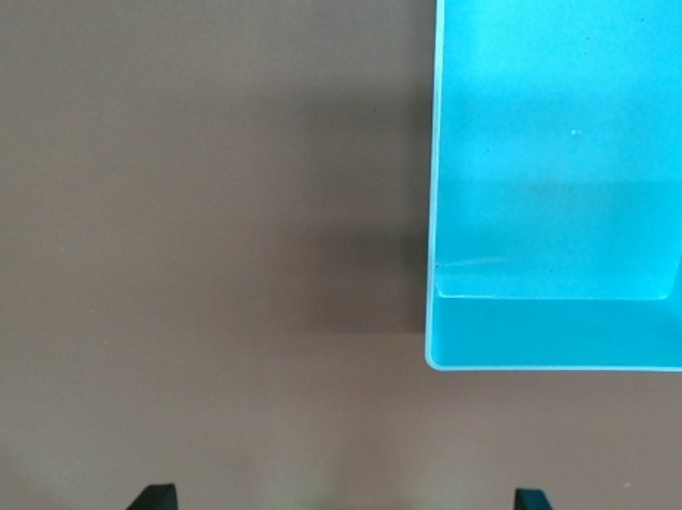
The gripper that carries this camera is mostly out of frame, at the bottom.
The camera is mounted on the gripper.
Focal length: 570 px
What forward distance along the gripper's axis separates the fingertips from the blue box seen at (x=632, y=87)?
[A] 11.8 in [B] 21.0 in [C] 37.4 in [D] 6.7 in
A
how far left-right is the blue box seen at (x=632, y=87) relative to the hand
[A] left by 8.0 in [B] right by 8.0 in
B
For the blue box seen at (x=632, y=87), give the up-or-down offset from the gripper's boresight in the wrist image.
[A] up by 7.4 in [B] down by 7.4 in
A
